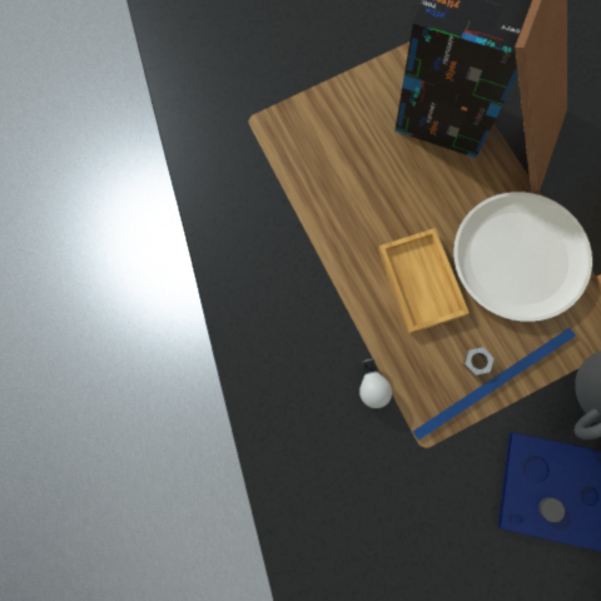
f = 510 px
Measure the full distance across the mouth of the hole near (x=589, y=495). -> 1.7 cm
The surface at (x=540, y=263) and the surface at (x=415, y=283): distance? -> 13.6 cm
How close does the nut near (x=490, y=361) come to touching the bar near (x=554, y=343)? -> 0.7 cm
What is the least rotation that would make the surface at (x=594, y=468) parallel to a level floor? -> 0°
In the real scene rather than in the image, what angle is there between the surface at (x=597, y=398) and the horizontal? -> 90°
